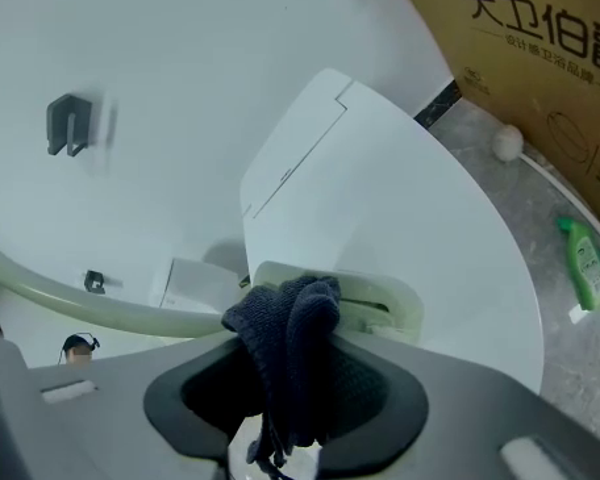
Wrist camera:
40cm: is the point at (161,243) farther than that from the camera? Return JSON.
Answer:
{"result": true}
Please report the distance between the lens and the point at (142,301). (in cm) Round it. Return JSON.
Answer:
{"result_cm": 142}
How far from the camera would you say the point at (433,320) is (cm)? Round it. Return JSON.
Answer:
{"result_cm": 15}
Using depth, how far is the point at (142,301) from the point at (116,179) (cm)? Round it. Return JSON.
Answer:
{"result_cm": 136}
